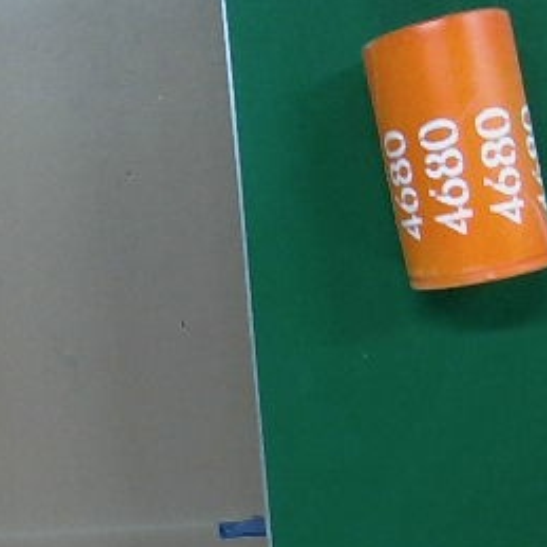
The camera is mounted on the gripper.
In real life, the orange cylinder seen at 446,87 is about 8 cm long.
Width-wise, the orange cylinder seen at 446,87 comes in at 5 cm.
